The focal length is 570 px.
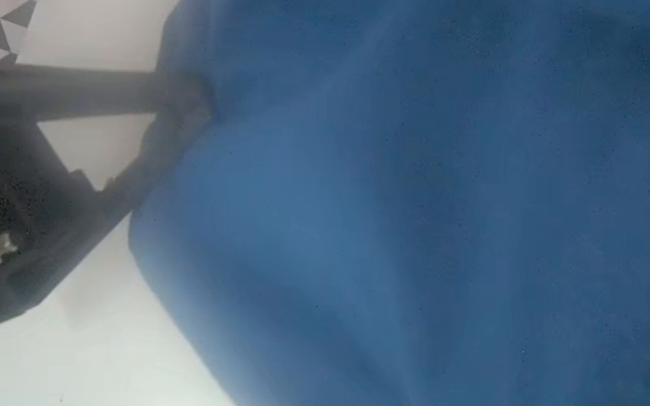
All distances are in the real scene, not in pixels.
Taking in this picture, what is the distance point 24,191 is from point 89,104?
0.104 feet

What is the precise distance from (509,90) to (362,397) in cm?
7.0

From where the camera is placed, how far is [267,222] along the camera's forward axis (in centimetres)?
15.3

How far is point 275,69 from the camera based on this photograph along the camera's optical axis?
0.17 metres

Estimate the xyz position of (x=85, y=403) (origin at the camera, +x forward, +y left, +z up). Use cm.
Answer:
(25.9, 8.9, -7.1)

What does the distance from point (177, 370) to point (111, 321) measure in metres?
0.06

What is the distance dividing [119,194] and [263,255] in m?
0.08

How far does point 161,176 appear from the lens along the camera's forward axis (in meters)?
0.21

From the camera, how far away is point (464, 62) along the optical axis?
0.10 m

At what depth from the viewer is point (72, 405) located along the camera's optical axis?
0.881 ft

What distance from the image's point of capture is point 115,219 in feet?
0.70

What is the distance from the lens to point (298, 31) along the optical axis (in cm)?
16.1

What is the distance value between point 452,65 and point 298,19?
6.8cm

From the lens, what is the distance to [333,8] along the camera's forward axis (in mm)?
148

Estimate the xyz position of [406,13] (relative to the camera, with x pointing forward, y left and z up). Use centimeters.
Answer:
(11.7, -1.8, 3.8)

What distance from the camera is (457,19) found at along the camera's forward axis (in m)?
0.10

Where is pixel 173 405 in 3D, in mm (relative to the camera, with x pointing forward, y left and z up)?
(208, 45, -60)
